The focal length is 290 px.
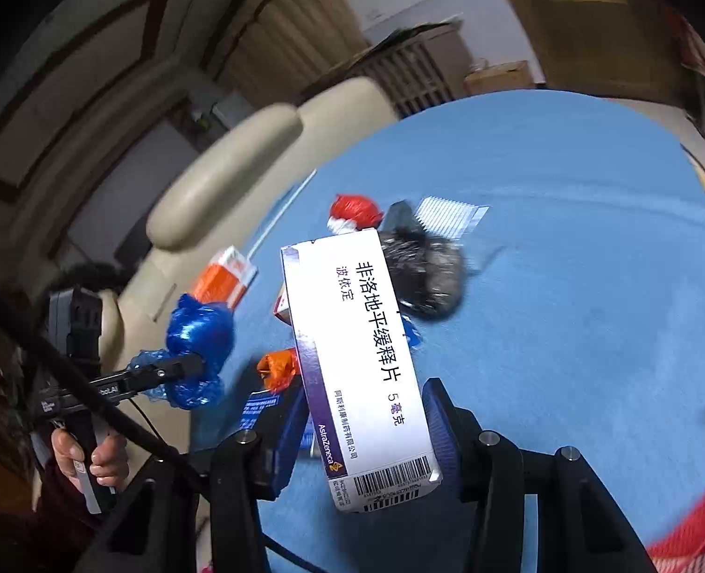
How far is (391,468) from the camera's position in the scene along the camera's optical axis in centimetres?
8.3

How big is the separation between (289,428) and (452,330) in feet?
0.487

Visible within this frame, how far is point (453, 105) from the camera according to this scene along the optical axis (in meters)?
0.522

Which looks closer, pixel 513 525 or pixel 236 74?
pixel 513 525

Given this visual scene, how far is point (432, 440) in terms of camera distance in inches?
3.51

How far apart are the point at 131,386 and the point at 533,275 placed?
31.4cm

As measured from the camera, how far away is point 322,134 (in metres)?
0.778

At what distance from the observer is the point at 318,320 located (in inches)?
3.93

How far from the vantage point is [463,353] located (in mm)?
179

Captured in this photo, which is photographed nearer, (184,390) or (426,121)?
(184,390)

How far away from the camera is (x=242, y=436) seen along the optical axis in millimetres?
73

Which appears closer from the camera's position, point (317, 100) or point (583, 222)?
point (583, 222)

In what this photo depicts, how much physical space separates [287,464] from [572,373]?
0.156 metres

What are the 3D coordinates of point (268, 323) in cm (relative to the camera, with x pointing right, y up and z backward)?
(-10.8, -4.7, -35.4)

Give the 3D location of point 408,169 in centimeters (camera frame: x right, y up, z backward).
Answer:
(8.5, 18.2, -41.0)

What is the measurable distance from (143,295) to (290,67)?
11.357 ft

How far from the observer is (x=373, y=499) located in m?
0.078

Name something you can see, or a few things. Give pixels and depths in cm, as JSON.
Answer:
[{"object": "black plastic bag", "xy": [423, 270], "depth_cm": 19.8}, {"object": "blue bag", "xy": [196, 345], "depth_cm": 20.5}, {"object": "white comb-like strip", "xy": [453, 215], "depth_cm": 27.1}, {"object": "orange wrapper", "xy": [277, 368], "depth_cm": 21.3}]
